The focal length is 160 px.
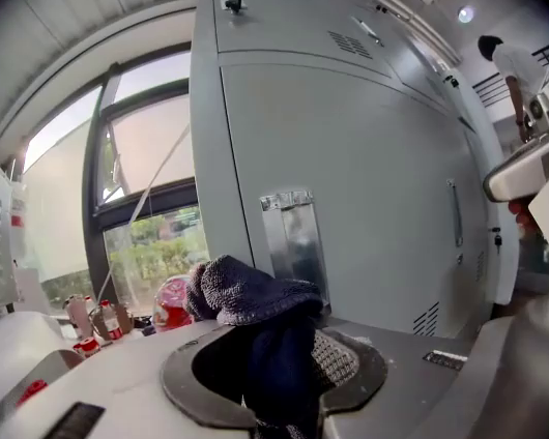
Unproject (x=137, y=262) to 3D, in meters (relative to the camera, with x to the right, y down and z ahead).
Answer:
(-0.865, 0.252, 0.762)

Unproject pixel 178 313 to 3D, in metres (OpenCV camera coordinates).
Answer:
(-0.382, 0.367, 0.493)

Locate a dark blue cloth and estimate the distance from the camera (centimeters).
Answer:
(254,297), 8.7 centimeters

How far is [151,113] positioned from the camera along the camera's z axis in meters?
0.86

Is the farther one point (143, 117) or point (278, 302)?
point (143, 117)

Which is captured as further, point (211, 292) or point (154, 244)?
point (154, 244)

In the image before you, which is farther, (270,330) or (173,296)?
(173,296)

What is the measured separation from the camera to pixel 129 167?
2.694ft

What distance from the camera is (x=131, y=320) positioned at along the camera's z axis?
57.3 centimetres

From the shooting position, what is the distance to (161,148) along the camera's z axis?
0.87 m

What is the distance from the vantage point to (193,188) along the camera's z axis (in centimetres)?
78.7

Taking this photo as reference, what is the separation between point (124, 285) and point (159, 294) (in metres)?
0.56

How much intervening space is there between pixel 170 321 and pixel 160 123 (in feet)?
4.02

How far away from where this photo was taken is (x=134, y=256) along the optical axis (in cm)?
76.0

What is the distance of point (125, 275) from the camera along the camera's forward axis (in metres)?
0.74

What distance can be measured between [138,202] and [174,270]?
1.483ft

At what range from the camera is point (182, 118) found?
89.8 centimetres

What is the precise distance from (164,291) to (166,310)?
0.257 feet

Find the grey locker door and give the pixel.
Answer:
[357,169]
